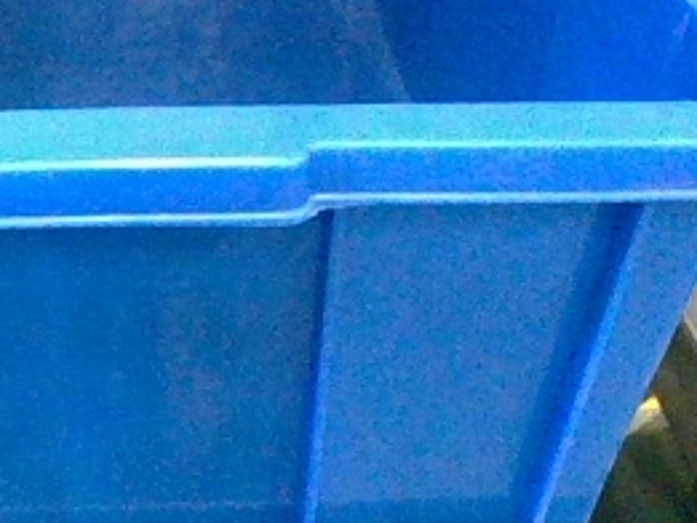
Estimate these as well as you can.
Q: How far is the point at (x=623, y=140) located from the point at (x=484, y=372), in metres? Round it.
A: about 0.08 m
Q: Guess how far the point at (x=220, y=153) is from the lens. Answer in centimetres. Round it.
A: about 20 cm
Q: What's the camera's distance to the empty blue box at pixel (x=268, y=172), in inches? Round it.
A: about 8 in
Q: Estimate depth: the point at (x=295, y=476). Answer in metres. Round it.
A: about 0.29 m
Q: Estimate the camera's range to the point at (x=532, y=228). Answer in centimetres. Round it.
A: about 24 cm
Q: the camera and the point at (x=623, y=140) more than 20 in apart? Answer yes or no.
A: no
